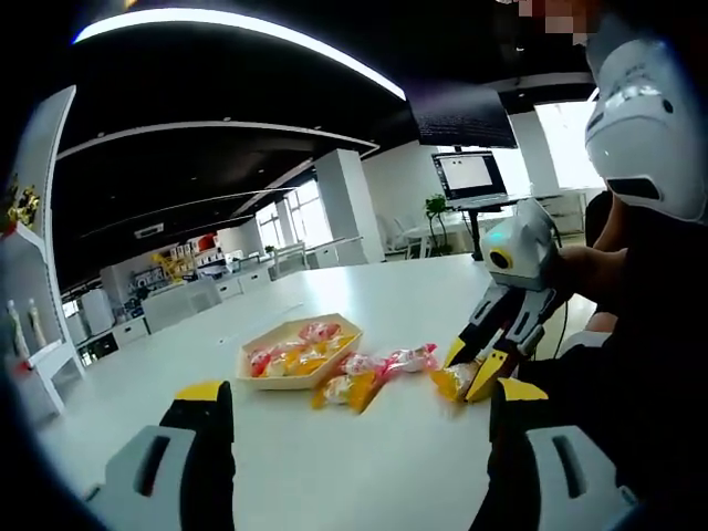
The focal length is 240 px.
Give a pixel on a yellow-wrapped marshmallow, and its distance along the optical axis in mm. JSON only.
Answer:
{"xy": [451, 381], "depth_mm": 197}

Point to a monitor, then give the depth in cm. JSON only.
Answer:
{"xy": [470, 175], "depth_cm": 89.9}

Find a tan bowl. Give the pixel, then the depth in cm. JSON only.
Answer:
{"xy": [290, 383], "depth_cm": 25.4}

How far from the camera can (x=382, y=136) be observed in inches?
173.48

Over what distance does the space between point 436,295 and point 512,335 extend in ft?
0.993

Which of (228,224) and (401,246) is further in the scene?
(228,224)

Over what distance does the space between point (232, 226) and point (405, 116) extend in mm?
5189

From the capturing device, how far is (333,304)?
0.605 m

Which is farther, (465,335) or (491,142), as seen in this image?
(491,142)

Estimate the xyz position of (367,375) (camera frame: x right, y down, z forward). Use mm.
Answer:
(8, 122, 247)

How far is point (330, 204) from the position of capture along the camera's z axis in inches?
177.08

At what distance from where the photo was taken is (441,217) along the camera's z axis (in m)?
2.831

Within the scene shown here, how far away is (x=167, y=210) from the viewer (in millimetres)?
4028

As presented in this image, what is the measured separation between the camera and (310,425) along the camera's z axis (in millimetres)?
203

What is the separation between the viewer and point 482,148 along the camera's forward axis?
91.3cm

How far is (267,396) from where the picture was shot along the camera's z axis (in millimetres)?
264

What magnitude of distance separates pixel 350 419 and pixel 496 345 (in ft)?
0.534

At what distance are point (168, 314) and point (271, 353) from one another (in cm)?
94.6

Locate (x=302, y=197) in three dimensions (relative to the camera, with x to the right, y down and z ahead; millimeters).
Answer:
(-1432, -1745, 5407)

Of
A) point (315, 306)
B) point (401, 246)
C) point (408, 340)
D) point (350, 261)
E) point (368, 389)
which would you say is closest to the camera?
point (368, 389)

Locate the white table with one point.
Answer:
(332, 476)
